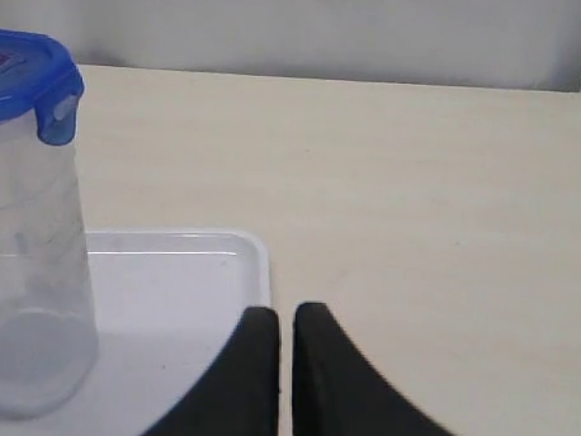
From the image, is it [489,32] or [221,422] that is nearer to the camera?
[221,422]

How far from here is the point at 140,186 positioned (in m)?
0.494

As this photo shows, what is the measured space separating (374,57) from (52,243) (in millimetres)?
509

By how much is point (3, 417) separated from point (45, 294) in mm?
82

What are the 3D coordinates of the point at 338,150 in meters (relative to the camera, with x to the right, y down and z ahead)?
(0.043, -0.061, 0.562)

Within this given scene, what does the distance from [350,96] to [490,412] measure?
0.398 m

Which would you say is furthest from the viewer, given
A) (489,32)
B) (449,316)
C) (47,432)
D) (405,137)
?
(489,32)

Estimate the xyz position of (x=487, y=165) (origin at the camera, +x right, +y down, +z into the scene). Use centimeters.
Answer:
(17.1, -4.6, 55.2)

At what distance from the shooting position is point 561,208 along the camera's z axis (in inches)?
19.72

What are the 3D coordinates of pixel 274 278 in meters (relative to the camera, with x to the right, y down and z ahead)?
(-0.011, 0.040, 0.413)

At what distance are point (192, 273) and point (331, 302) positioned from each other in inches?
3.67

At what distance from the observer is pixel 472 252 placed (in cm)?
44.8

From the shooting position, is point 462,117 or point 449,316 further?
point 462,117

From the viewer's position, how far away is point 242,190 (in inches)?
19.62

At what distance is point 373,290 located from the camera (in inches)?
16.06

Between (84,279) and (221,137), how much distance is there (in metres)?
0.284

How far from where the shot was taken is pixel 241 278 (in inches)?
16.15

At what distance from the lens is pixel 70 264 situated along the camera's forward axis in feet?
0.941

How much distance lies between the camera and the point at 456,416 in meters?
0.332

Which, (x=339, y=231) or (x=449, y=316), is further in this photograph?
(x=339, y=231)

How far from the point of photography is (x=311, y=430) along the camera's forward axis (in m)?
0.089

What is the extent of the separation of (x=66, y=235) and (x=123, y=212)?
19.2 cm

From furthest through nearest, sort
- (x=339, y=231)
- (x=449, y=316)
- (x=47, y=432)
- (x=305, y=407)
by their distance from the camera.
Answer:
(x=339, y=231), (x=449, y=316), (x=47, y=432), (x=305, y=407)
